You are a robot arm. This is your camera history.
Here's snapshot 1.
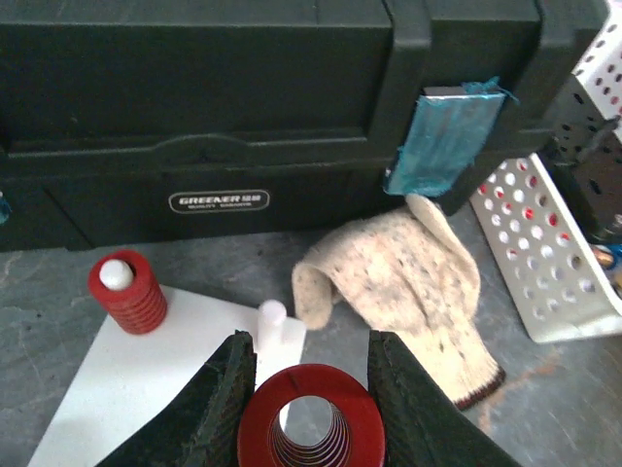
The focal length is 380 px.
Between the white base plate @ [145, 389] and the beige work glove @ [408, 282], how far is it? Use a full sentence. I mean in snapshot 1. As the crow flies, the beige work glove @ [408, 282] to the white base plate @ [145, 389] is 16.5 centimeters.
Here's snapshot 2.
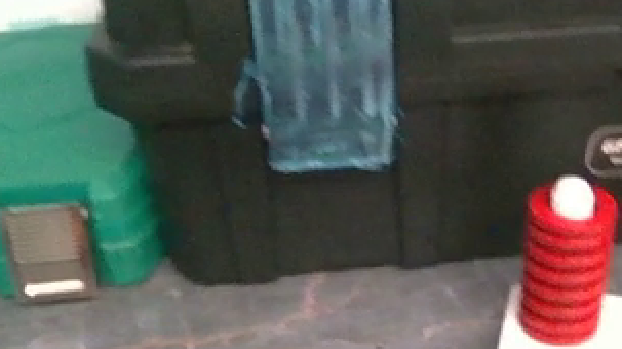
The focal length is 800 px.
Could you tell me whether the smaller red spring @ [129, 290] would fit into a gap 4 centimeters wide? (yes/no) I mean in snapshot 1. Yes.
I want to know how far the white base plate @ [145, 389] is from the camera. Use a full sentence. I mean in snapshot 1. Judging by eye, the white base plate @ [145, 389] is 21.3 centimeters from the camera.
